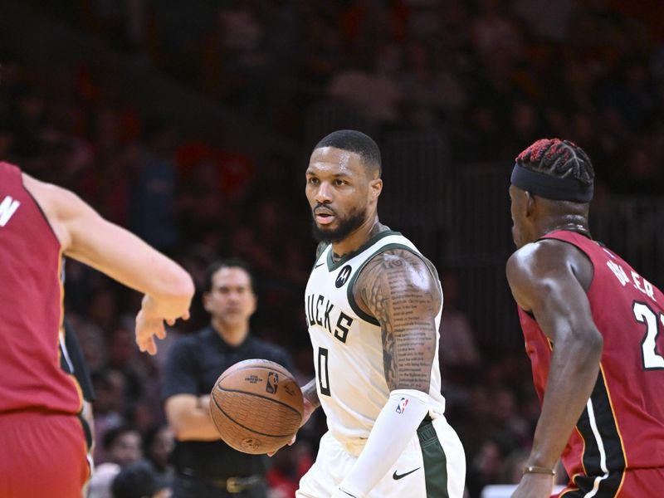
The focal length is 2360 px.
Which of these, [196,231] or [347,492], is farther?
[196,231]

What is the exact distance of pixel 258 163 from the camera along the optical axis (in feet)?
93.1

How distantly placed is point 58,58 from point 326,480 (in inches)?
731

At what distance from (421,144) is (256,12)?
3691 mm

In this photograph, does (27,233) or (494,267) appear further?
(494,267)

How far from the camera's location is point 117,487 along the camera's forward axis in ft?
45.8

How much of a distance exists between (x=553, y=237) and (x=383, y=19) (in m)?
20.6

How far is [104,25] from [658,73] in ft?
22.8

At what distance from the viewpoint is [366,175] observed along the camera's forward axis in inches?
399

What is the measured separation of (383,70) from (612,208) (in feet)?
12.6

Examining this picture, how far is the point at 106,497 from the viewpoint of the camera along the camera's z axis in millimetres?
15031

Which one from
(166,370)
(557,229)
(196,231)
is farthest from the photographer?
(196,231)

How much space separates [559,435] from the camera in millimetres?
7937

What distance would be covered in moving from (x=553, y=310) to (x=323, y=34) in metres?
20.5

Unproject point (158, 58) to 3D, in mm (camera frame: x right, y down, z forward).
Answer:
(-2149, -2354, 29187)

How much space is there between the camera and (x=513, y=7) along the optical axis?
3184 cm

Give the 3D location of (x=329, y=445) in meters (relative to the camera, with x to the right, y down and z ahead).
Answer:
(-0.01, 0.83, 9.95)

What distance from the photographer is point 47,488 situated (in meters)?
7.33

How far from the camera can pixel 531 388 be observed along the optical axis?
23625 mm

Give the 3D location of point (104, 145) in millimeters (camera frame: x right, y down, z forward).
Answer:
(-2336, -1060, 24219)

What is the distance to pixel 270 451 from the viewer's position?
10.2 m

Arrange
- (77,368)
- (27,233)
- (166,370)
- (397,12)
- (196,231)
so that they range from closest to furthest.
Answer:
(27,233) → (77,368) → (166,370) → (196,231) → (397,12)

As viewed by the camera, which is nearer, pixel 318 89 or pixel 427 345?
pixel 427 345
